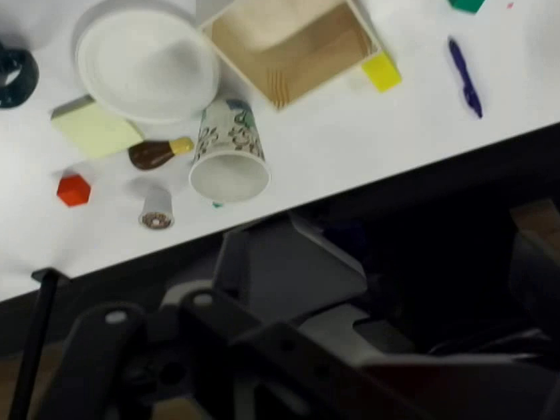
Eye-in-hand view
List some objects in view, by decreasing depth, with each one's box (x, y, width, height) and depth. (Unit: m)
coffee pod: [139, 186, 35, 44]; 0.661 m
red hexagonal block: [57, 175, 34, 32]; 0.643 m
brown light bulb: [128, 137, 66, 33]; 0.620 m
blue pen: [448, 37, 35, 81]; 0.620 m
yellow sticky note pad: [51, 97, 93, 62]; 0.595 m
yellow sticky note pad: [362, 51, 40, 41]; 0.549 m

